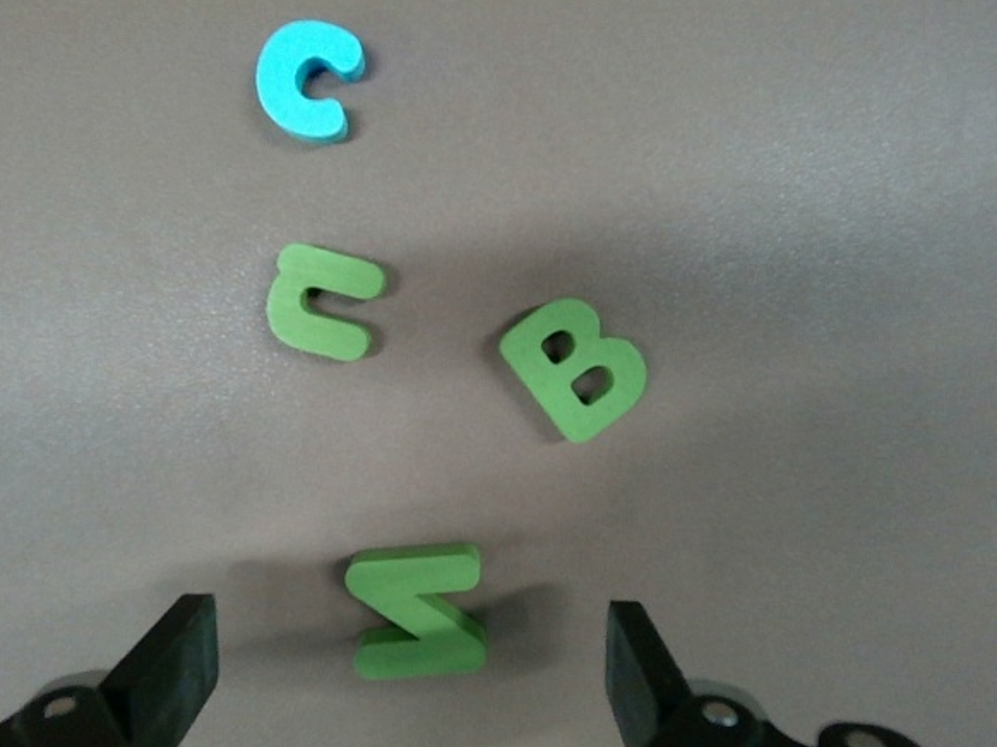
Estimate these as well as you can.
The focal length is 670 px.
If things can only be pushed rightward in the camera's view, which of the small bright green foam letter @ (569, 321) or the small turquoise C-shaped letter @ (305, 47) should be pushed to widen the gap between them?
the small bright green foam letter
Suppose a haze effect is added that grows stronger toward the top of the picture; which of the green n-shaped letter @ (435, 639) or the small bright green foam letter @ (569, 321) looks hazier?
the small bright green foam letter
If the small turquoise C-shaped letter @ (305, 47) were nudged slightly to the left from the camera's view, would the small turquoise C-shaped letter @ (305, 47) and the small bright green foam letter @ (569, 321) end up closer together or further apart?
further apart
